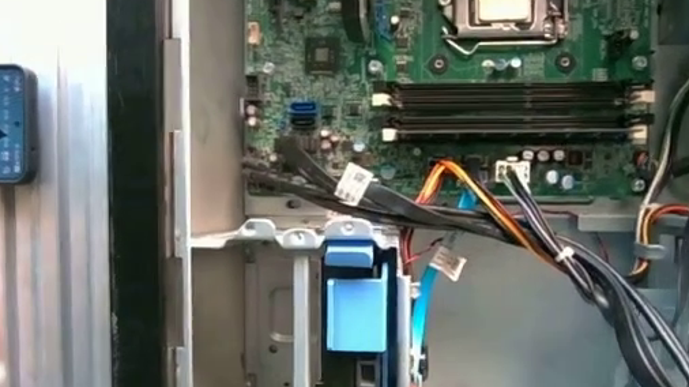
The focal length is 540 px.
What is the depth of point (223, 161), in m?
0.30
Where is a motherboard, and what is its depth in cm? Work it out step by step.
Position in the image: (471, 29)
Opposite edges: (247, 47), (652, 47)
Size in the image = 652 - 247 = 405 px
Actual size ≈ 24.4 cm
Distance = focal length · actual size / size in the image = 540 · 24.4 / 405 = 32.5 cm
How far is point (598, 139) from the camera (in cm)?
31.9
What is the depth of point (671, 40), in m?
0.32
